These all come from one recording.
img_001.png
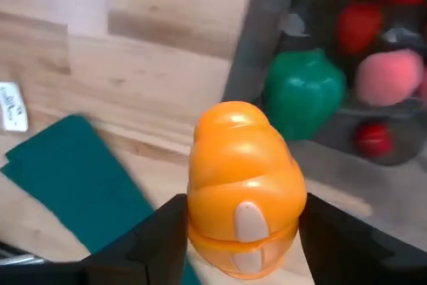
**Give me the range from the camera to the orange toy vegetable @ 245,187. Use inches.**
3.4 inches

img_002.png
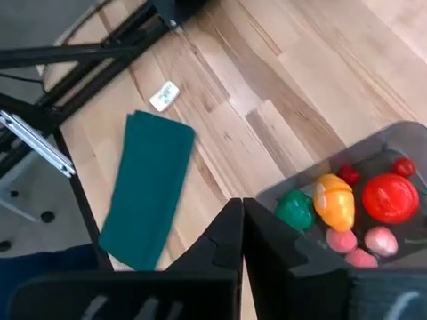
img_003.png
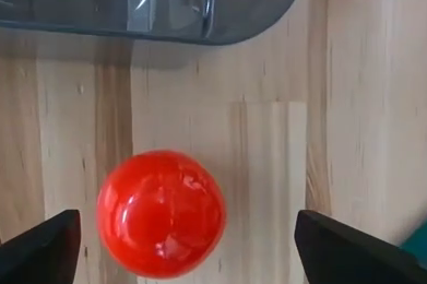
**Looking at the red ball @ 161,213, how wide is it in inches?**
2.1 inches

